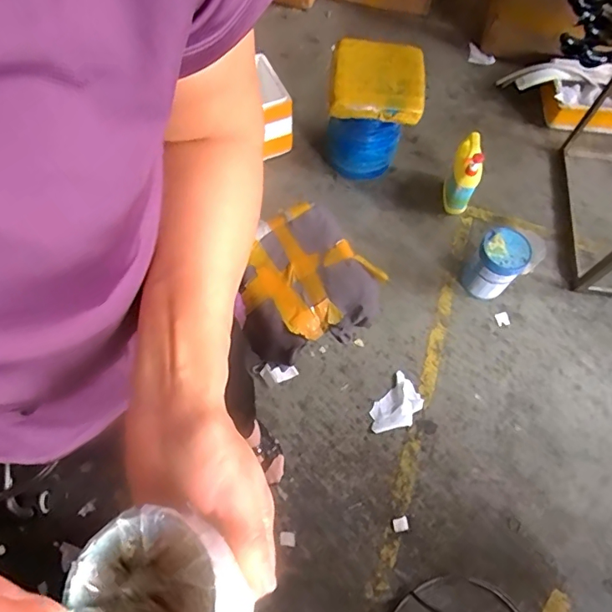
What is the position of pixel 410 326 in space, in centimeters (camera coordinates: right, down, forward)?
(28.1, 5.5, 130.7)

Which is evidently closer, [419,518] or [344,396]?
[419,518]

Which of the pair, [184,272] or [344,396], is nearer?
[184,272]

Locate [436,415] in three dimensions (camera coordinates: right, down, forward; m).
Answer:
(0.336, 0.282, 1.242)

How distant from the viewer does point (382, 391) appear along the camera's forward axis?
1.259 m

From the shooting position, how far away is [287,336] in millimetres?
992

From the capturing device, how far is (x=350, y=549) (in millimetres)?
1123

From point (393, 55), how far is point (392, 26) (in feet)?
1.906

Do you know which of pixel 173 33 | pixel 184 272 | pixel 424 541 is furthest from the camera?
pixel 424 541

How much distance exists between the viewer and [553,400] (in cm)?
122.4

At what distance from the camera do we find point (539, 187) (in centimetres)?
143.1

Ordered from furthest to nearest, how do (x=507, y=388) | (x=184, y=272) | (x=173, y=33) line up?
(x=507, y=388) > (x=184, y=272) > (x=173, y=33)

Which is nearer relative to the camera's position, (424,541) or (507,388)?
(424,541)

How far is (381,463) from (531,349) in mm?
508

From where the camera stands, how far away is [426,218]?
1.426 meters

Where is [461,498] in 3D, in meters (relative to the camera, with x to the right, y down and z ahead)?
(0.370, 0.460, 1.155)

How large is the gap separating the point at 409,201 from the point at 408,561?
3.258 feet

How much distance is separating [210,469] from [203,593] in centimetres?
5.9

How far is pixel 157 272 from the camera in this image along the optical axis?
0.317 meters

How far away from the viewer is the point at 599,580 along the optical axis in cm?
107.6

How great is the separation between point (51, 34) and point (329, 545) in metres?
1.174

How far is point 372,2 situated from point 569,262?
1.091 meters

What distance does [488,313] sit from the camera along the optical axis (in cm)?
132.5
